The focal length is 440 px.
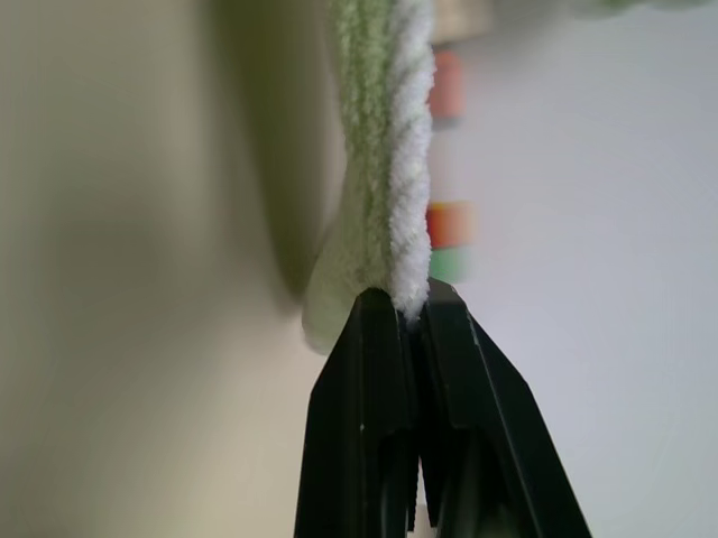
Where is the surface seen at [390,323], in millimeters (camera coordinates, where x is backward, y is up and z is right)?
(-70, -9, 6)

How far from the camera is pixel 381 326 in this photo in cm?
6.9

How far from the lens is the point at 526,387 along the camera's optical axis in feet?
0.212

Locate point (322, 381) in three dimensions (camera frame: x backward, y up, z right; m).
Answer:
(-0.066, -0.017, -0.005)

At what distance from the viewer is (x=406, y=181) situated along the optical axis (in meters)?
0.074

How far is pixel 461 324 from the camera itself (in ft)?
0.229

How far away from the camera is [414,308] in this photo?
7.4cm

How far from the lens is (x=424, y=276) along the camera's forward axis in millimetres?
76

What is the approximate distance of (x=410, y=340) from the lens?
0.073 meters

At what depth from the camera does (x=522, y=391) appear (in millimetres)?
64

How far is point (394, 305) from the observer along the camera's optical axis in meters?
0.073
